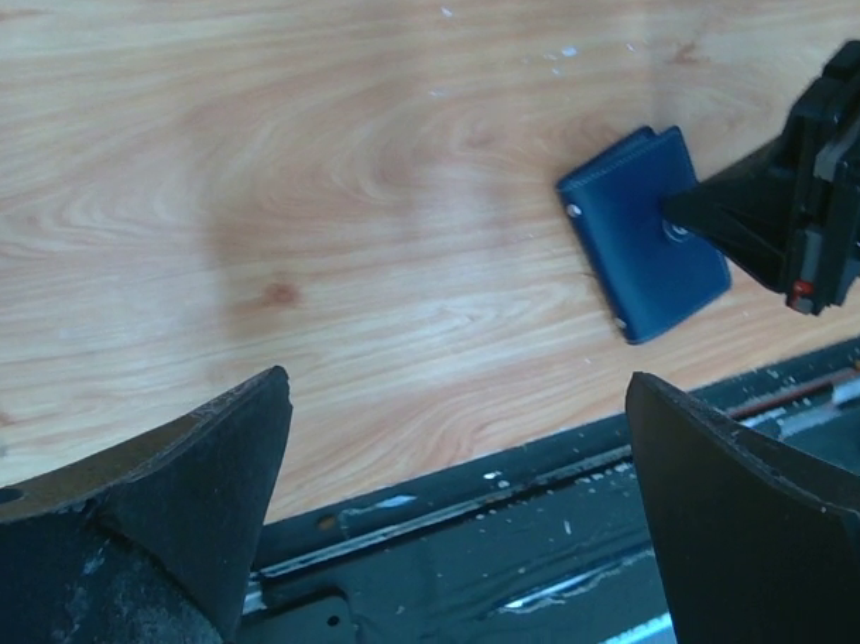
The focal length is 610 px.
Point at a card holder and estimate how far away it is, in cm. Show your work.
Pixel: (633, 249)
Edge pixels: (611, 145), (689, 315)
Apparent size = sqrt((689 - 611)**2 + (315 - 145)**2) = 187 px
Real size ~ 11.0 cm
Depth = focal length * real size / apparent size = 610 * 11.0 / 187 = 35.9 cm
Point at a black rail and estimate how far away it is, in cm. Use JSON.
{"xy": [487, 517], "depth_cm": 35.7}
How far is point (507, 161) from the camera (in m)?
0.33
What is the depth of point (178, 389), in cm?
28.9
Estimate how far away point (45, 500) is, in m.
0.07
